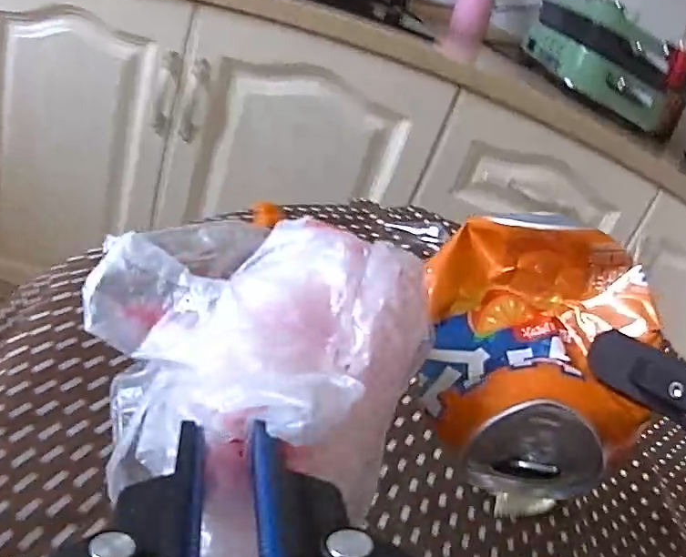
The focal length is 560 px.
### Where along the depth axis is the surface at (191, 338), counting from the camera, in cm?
14.3

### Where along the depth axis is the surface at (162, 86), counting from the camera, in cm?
83.2

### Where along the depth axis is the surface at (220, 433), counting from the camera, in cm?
12.5

